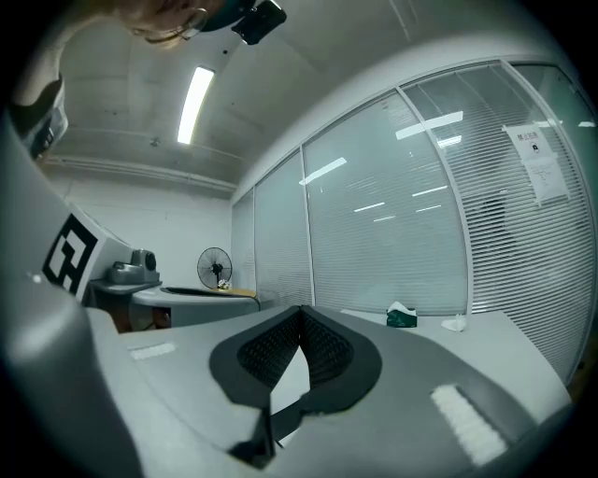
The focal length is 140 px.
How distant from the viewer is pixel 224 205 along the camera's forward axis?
112.80 inches

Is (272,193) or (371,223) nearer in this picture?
(371,223)

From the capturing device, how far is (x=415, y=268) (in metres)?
0.653

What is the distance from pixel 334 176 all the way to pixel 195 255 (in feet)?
9.071

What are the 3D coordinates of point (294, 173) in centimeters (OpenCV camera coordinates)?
(-6.5, -69.0, 142.2)

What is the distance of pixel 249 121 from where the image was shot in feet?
6.463

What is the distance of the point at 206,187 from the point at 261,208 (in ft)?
6.163

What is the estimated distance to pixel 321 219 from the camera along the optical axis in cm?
114.6

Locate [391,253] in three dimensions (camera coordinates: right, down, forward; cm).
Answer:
(53.9, 9.3, 76.0)

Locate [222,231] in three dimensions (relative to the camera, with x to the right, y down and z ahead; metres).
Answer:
(-1.632, -0.125, 2.733)

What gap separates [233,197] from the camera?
2.818 m

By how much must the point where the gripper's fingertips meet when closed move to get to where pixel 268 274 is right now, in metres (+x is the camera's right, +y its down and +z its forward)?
(-0.389, 0.402, 1.572)

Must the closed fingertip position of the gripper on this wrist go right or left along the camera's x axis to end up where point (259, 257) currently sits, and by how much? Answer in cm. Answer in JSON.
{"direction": "left", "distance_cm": 55.8}

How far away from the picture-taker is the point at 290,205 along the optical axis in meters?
1.446

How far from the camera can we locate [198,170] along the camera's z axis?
94.50 inches

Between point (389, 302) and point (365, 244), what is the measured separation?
395 mm

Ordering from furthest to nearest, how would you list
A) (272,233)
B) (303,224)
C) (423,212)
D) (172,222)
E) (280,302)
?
(172,222) > (272,233) > (280,302) > (303,224) > (423,212)

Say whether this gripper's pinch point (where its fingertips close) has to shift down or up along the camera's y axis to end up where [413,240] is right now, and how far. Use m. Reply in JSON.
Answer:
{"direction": "up", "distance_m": 0.039}

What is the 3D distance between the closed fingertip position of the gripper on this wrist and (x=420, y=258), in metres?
0.852

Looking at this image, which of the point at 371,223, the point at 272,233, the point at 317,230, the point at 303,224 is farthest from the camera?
the point at 272,233

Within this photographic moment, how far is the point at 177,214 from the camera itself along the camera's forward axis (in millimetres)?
2270

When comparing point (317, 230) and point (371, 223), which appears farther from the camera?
point (317, 230)

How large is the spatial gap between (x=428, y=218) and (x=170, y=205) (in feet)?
12.141

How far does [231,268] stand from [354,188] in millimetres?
2601

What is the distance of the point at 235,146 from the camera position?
245.4 cm

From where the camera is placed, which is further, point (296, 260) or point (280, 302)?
point (280, 302)

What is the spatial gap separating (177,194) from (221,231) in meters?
1.250
